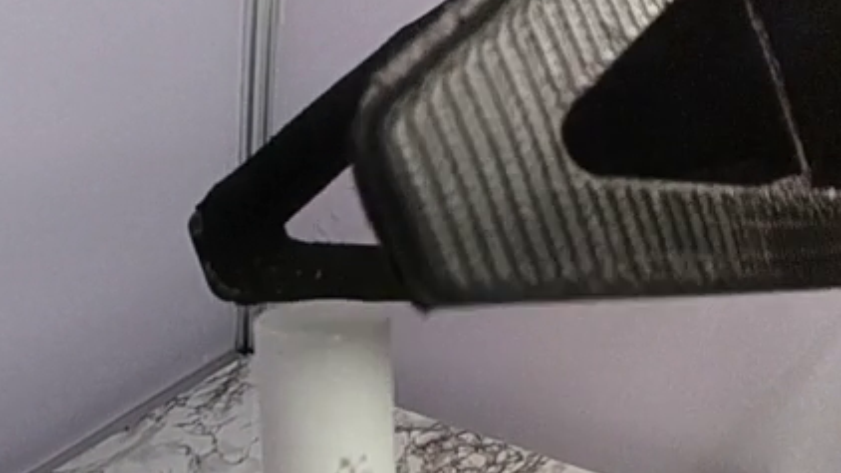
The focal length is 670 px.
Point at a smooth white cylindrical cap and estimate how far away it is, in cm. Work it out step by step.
Location: (325, 378)
Edge pixels: (262, 444), (393, 436)
Size in the image = sqrt((393 - 262)^2 + (444 - 436)^2) = 131 px
Real size ≈ 1.4 cm
Depth = focal length * real size / size in the image = 670 * 1.4 / 131 = 7.2 cm
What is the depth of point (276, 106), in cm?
85.2
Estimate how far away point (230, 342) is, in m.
0.944
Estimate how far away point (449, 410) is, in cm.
85.5
